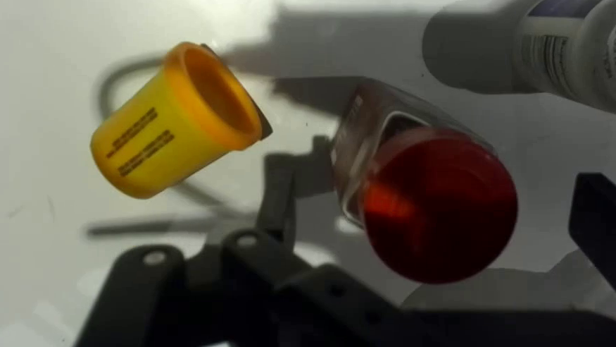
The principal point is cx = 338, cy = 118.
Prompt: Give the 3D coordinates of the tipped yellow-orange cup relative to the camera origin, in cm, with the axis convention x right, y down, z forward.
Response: (-6.4, 0.2, 19.5)

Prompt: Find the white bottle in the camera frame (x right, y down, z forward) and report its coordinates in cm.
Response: (8.6, -2.6, 19.5)

